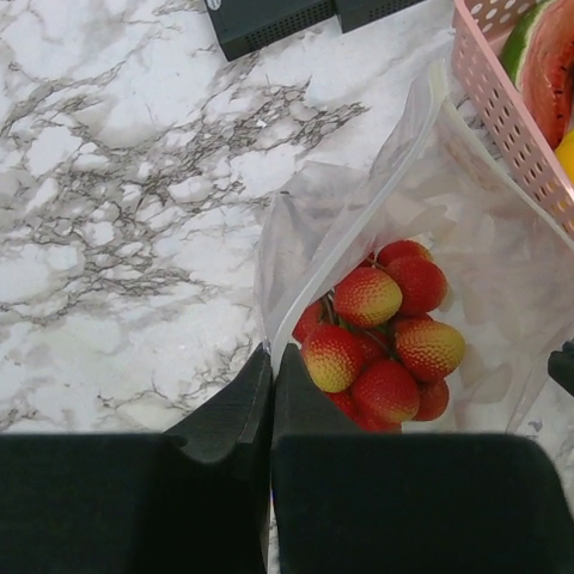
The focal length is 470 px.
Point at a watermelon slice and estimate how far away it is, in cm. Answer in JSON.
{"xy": [544, 42], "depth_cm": 33.4}
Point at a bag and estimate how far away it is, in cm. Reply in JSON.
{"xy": [526, 292], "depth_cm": 33.2}
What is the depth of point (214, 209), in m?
0.406
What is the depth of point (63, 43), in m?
0.441
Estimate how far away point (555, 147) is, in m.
0.347
